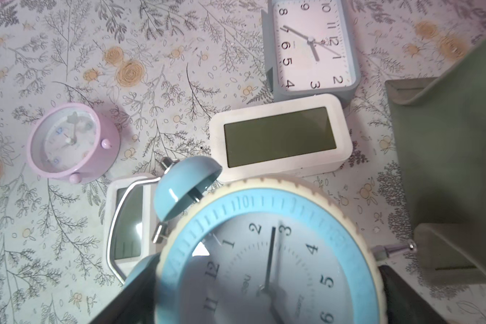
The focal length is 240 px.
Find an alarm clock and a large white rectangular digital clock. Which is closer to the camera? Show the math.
Alarm clock: at (312, 64), depth ~ 29.1 cm
Large white rectangular digital clock: at (289, 136), depth ~ 24.7 cm
Depths: 24.7 < 29.1
Closer: large white rectangular digital clock
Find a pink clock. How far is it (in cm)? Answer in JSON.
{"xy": [74, 138], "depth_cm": 28.3}
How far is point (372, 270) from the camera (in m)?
0.08
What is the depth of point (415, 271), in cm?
24.6
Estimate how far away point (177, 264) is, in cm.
9.0
